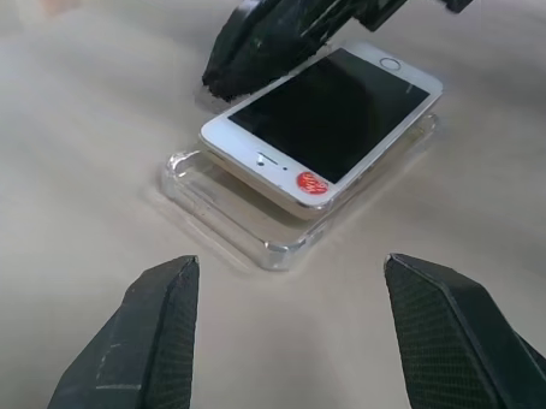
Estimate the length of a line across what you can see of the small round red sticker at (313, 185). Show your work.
Physical size ≈ 1.1 cm
Endpoints: (299, 176), (324, 192)
Size in the image = √((324 - 299)² + (192 - 176)²) = 30 px
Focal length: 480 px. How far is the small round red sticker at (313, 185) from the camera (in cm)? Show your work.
Distance = focal length × physical size / size in the image = 480 × 1.1 / 30 = 17.6 cm
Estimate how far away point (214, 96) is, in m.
0.199
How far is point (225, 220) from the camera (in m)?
0.169
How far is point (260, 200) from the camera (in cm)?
17.7
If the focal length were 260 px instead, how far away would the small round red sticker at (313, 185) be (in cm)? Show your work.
Distance = focal length × physical size / size in the image = 260 × 1.1 / 30 = 9.5 cm
